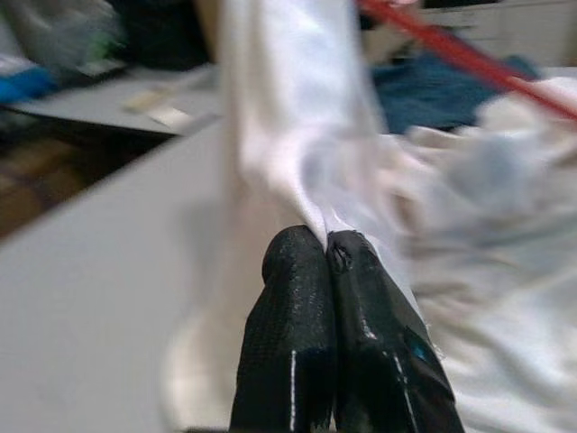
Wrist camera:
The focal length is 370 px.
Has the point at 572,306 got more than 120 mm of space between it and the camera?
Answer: yes
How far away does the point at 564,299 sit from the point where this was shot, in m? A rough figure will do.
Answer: 0.21
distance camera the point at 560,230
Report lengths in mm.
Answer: 227
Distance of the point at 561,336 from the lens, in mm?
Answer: 205
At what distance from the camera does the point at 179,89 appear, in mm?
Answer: 896
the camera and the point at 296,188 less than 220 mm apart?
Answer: yes
